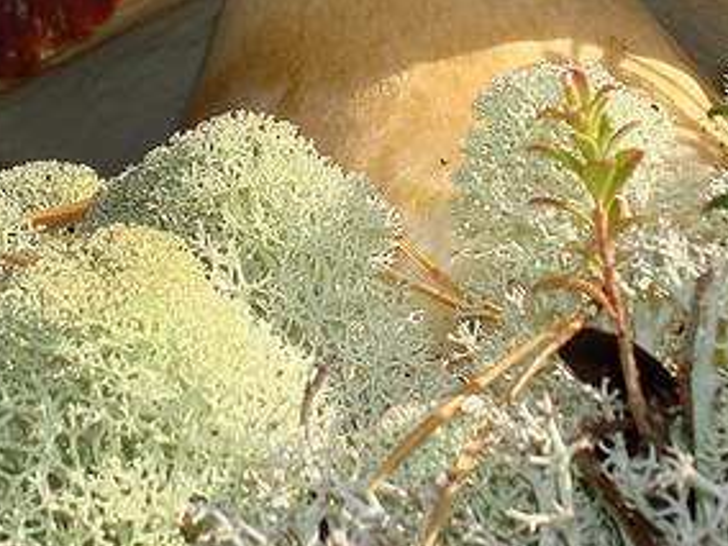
the mushroom stem near (x=431, y=26) depth from viewpoint - 34 cm
depth at pixel (x=719, y=396) - 26 cm
nearer of pixel (x=542, y=483) and pixel (x=224, y=239) - pixel (x=542, y=483)
